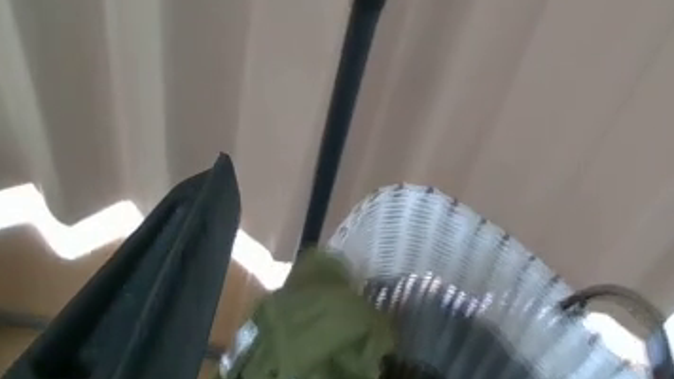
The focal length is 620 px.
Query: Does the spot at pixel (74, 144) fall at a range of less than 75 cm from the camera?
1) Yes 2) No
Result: 2
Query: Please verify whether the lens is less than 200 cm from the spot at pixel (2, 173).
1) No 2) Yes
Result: 2
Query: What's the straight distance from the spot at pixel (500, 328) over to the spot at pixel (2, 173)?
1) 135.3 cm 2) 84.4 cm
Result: 2
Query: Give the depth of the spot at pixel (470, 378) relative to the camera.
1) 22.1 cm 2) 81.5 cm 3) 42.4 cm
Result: 2
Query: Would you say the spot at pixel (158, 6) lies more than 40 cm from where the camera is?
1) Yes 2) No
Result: 1
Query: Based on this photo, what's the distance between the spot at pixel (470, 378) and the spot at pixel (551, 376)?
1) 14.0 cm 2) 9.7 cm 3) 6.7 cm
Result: 1
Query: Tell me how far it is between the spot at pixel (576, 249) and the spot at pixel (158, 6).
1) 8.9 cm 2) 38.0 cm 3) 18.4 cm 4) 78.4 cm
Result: 4
